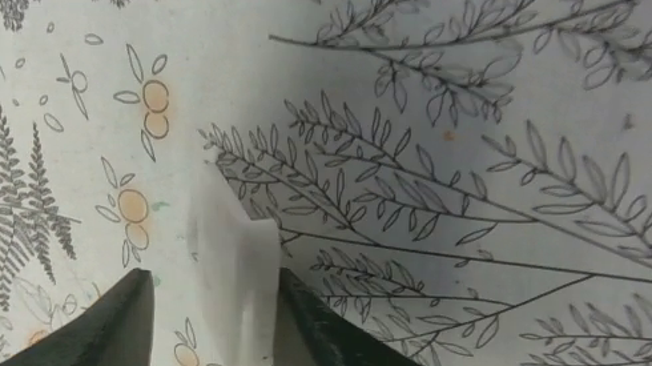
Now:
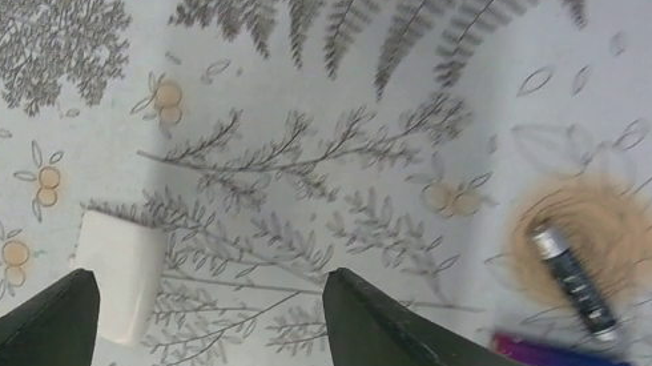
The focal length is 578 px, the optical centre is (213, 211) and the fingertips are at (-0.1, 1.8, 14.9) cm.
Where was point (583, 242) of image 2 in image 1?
out of view
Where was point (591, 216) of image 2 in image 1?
out of view
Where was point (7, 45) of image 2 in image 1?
out of view
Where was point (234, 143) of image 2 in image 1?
out of view
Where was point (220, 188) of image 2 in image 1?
[417, 82]
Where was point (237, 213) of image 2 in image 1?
[454, 127]
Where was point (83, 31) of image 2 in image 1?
out of view
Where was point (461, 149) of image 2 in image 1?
out of view
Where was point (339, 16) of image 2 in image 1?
out of view
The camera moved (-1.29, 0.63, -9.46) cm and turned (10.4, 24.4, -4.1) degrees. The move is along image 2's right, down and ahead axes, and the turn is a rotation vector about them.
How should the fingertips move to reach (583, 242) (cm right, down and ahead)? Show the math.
Same point in image 1: out of view, so can't triangulate
Estimated depth ~ 19.2 cm
Right of the camera ~ 12.5 cm
Down from the camera ~ 1.0 cm
Offset = (right, down, depth) - fingertips = (12.5, 1.0, 19.2) - (-0.1, 1.8, 14.9) = (12.6, -0.8, 4.3) cm
Between the fingers? no
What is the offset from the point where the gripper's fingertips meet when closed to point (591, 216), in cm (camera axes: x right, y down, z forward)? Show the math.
Same point in image 1: out of view, so can't triangulate
Estimated depth ~ 19.1 cm
Right of the camera ~ 12.7 cm
Down from the camera ~ 0.2 cm
Offset = (right, down, depth) - fingertips = (12.7, 0.2, 19.1) - (-0.1, 1.8, 14.9) = (12.8, -1.6, 4.2) cm
Between the fingers? no
